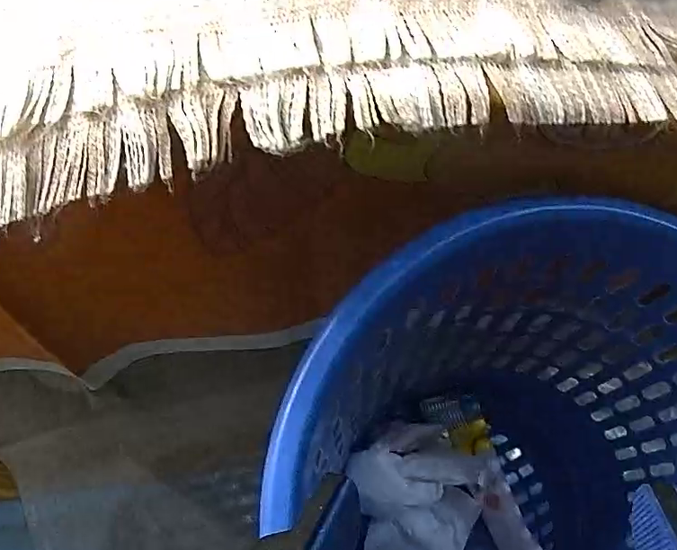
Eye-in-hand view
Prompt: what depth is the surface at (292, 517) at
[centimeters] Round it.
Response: Around 15 centimeters.

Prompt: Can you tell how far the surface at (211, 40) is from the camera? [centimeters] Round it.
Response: That's 15 centimeters.

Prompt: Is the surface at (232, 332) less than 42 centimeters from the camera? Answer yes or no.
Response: yes

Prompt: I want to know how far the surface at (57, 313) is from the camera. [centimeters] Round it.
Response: About 22 centimeters.

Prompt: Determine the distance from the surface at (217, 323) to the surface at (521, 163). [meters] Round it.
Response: Close to 0.17 meters.

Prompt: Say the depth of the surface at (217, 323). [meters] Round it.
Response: 0.27 meters.

